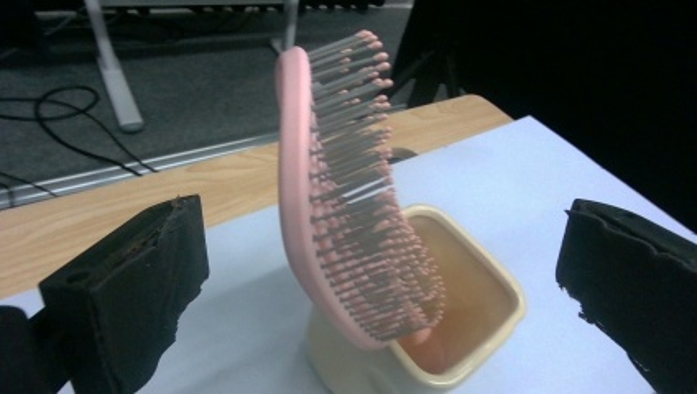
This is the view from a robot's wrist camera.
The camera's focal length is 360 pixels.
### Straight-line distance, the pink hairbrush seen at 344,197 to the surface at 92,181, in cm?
121.7 centimeters

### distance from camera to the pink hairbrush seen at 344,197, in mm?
92 millimeters

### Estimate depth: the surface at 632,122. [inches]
36.2 inches

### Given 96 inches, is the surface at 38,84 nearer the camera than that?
yep

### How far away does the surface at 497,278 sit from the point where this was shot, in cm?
18.6 centimeters

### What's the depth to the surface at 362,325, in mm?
117 millimeters

